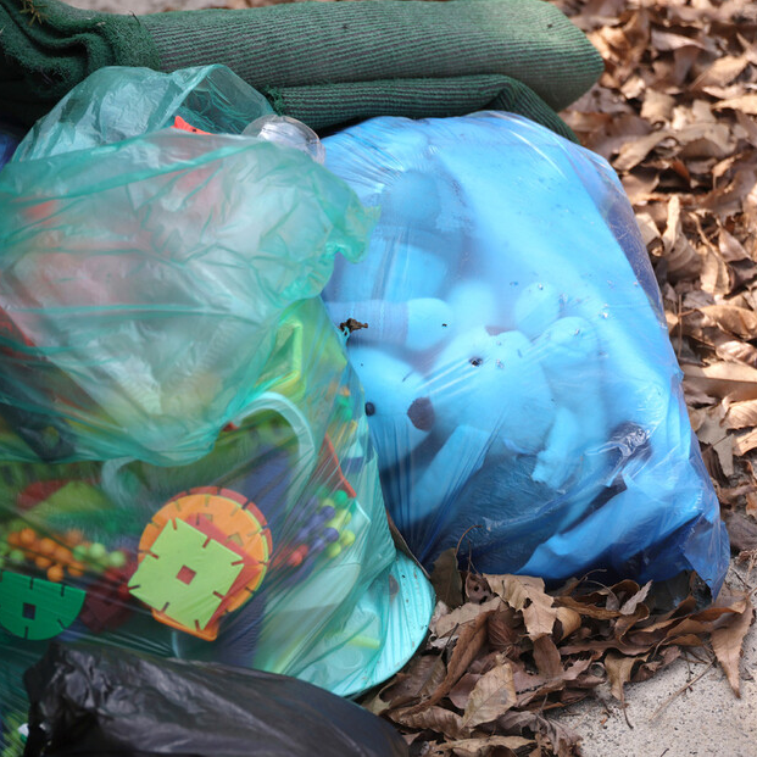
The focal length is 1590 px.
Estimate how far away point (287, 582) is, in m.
1.30
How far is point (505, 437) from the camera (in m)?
1.38
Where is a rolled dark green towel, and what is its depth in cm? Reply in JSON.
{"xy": [256, 46], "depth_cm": 158.7}
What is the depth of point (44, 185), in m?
1.28
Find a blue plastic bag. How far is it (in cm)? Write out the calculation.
Position in the image: (518, 357)
Edges: (405, 120), (624, 577)
Apparent size = sqrt((624 - 405)^2 + (577 - 120)^2) = 507 px
Real size ≈ 45.1 cm
Depth = focal length * real size / apparent size = 1590 * 45.1 / 507 = 141.4 cm
